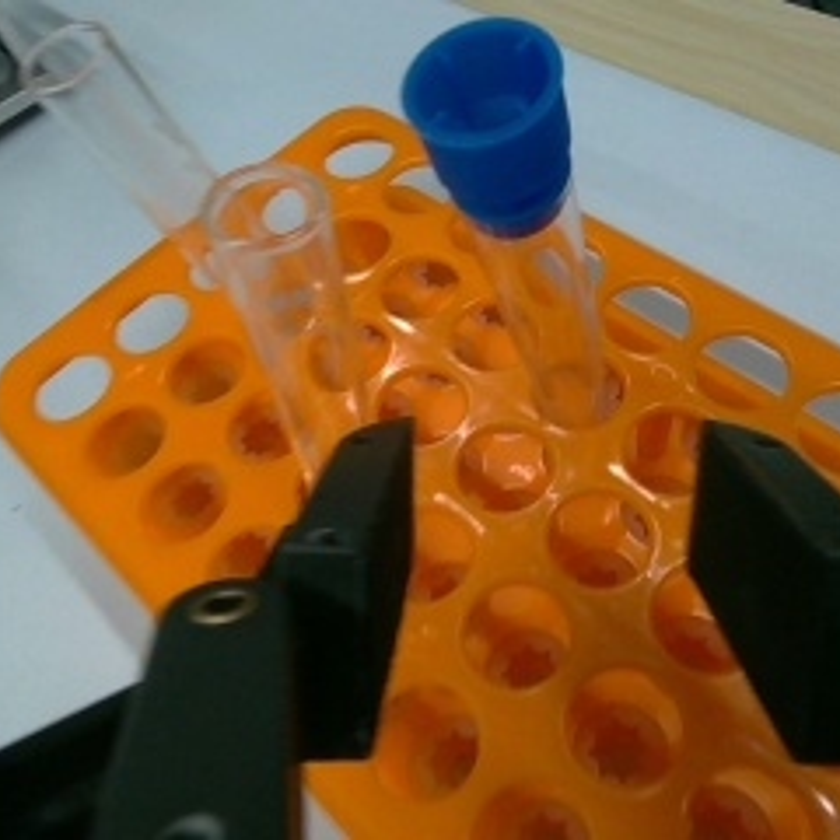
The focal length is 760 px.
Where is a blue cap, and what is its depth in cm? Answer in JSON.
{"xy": [481, 85], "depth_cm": 7.9}
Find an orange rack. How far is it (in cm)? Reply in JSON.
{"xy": [575, 726], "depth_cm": 12.0}
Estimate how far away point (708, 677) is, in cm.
12.0
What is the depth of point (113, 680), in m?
0.182
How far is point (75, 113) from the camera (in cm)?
11.7
